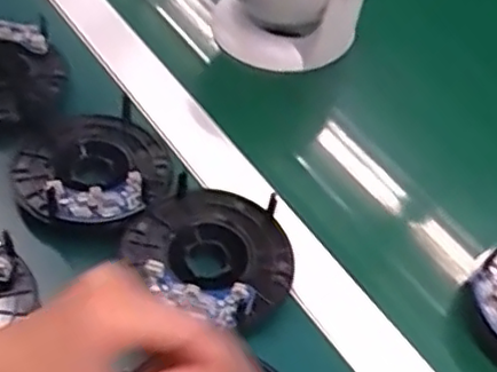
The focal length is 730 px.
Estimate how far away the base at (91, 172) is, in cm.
47.6
